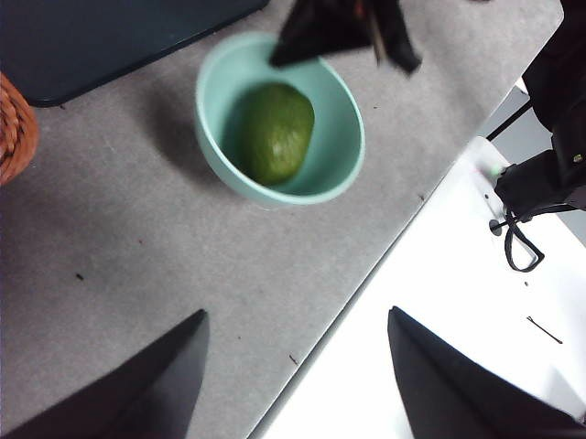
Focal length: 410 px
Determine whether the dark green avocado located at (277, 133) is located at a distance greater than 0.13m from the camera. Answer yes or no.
yes

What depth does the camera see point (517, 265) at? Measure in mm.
473mm

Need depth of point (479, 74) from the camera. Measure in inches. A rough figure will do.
22in

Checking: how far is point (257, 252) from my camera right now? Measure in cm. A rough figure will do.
33cm

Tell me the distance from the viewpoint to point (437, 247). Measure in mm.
423mm

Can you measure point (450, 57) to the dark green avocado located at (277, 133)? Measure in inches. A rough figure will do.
14in

